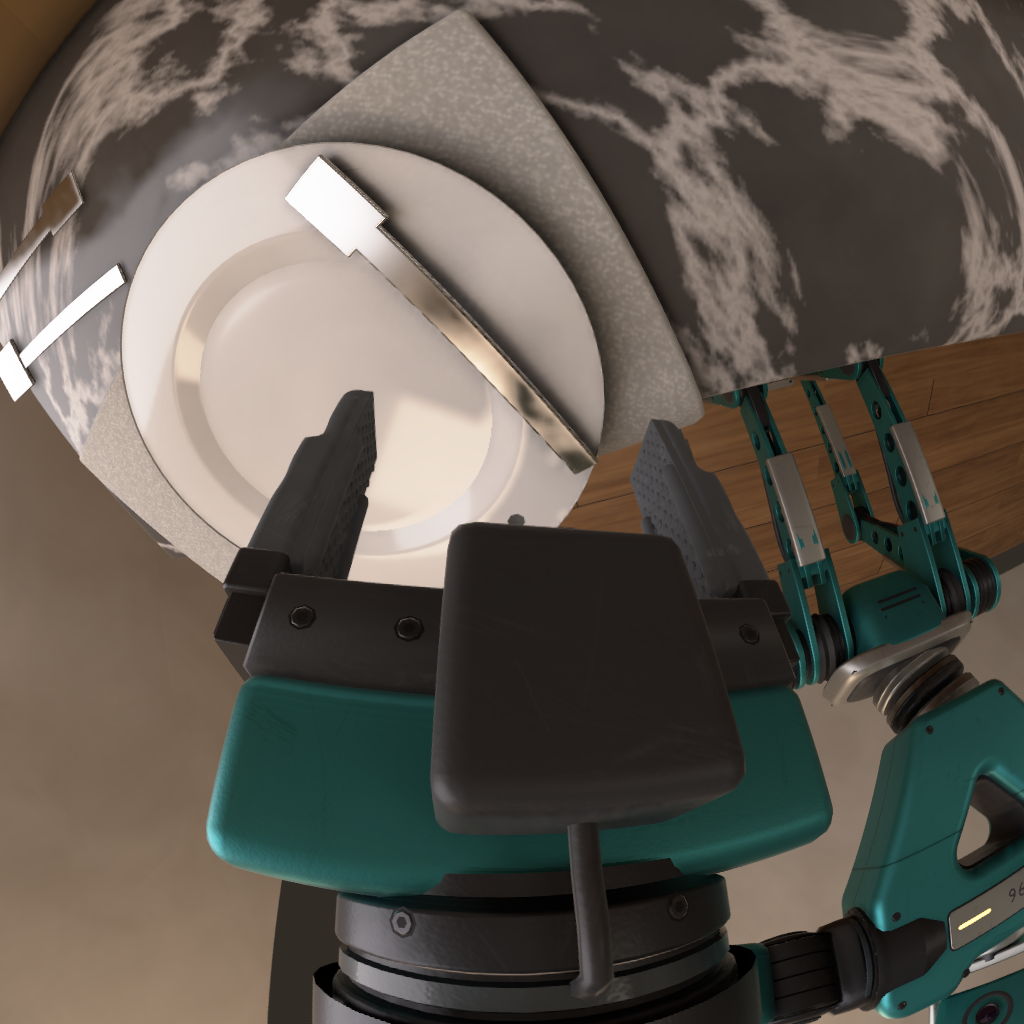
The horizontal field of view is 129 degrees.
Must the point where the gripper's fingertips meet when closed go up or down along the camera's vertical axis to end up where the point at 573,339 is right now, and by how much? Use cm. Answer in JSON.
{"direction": "up", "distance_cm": 4.8}

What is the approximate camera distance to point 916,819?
21.4cm

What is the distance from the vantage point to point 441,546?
281 mm

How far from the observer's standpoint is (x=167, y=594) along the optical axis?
1150 millimetres

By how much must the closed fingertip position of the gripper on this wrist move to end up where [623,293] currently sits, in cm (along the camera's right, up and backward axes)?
(5.0, 7.2, -2.7)

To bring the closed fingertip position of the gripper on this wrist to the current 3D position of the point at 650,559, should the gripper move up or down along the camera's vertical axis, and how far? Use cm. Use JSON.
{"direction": "down", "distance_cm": 3.3}

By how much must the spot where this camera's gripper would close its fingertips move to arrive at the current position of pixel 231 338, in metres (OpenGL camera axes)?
(-0.144, 0.063, -0.034)

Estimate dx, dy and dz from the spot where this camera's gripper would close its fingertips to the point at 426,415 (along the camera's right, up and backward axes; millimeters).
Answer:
(-43, 23, -69)

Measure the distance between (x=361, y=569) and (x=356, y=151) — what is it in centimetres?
25.1

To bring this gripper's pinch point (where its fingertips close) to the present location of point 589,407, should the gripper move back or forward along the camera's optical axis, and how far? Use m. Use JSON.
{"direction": "forward", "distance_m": 0.053}

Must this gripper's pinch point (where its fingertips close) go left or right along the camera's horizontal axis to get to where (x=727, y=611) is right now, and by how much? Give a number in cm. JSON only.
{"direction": "right", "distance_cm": 4.1}

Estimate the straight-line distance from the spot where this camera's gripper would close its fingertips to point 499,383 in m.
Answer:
0.050

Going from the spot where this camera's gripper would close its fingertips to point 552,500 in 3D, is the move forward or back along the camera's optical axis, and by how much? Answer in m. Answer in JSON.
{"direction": "forward", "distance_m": 0.095}

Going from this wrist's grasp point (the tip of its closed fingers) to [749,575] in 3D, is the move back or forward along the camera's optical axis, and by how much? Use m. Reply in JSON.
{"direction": "back", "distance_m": 0.057}

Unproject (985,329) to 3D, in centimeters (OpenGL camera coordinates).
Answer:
(31.7, 12.2, -16.5)

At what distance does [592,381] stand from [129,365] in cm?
25.7

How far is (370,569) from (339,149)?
0.250m

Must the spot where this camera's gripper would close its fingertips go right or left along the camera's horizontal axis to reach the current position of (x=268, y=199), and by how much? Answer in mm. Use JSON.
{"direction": "left", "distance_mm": 101}

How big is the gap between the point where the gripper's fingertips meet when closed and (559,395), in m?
0.062

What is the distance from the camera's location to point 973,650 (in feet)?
4.819
